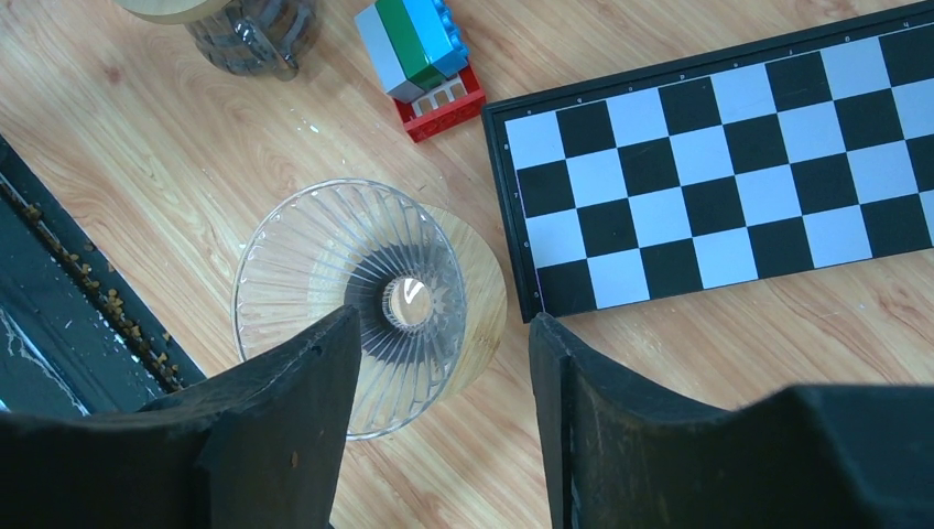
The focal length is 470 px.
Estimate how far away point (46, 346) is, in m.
0.415
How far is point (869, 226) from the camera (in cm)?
30.4
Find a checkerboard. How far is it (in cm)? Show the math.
Position in the image: (721, 170)
Opposite edges: (706, 55), (751, 280)
Apparent size = √((751 − 706)² + (280 − 55)²) = 229 px
Physical size ≈ 15.6 cm
Depth = focal length × physical size ÷ apparent size = 470 × 15.6 ÷ 229 = 32.0 cm
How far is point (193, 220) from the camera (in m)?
0.404
